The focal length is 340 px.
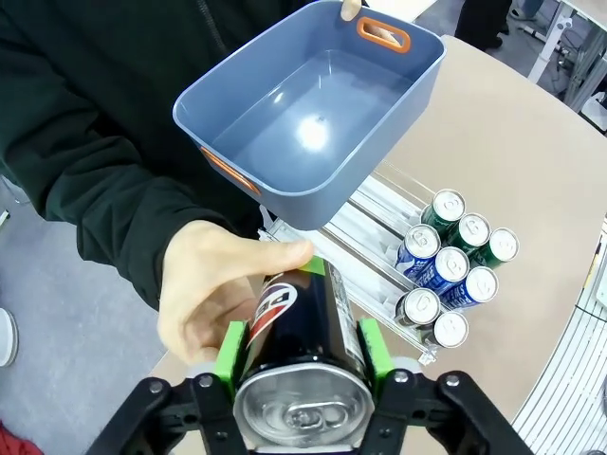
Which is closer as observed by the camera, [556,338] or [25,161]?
[25,161]

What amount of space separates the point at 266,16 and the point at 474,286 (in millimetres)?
514

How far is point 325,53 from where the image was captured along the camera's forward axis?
1.491 feet

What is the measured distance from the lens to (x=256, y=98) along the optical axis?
41.8 cm

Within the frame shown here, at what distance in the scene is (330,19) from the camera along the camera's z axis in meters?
0.414

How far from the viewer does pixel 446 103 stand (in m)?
0.704

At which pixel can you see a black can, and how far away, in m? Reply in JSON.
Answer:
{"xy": [303, 332], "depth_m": 0.118}

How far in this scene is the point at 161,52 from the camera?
0.378 metres

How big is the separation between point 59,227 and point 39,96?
192.0cm

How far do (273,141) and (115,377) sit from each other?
160.1 cm

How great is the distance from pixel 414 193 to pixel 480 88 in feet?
1.175

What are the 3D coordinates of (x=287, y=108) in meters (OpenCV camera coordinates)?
(-0.022, -0.158, 0.428)

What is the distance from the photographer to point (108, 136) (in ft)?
1.311

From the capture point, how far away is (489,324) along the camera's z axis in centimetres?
54.4

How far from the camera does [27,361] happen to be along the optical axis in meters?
1.462

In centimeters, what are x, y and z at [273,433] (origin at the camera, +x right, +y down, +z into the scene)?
(-1.1, 7.1, 10.4)

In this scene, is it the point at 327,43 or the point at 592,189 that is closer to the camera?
the point at 327,43

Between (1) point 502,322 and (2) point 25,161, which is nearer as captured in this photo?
(2) point 25,161
